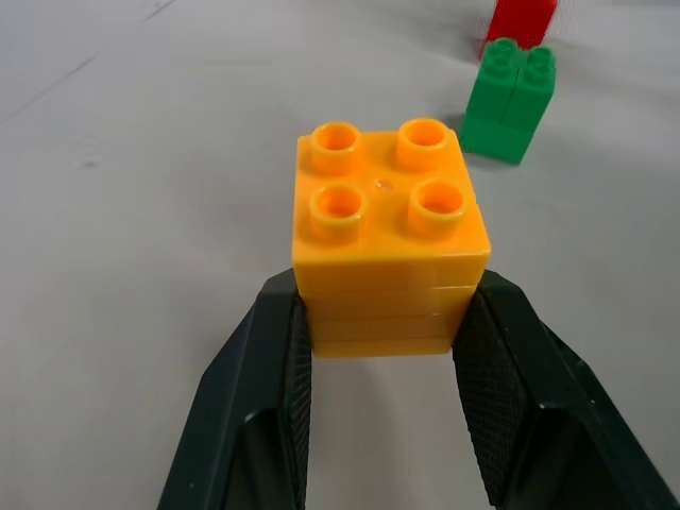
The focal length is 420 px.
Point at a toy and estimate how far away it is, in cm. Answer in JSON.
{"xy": [393, 249], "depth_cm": 7.0}
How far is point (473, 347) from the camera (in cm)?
7.8
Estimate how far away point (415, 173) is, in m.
0.080
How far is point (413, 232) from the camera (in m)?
0.072
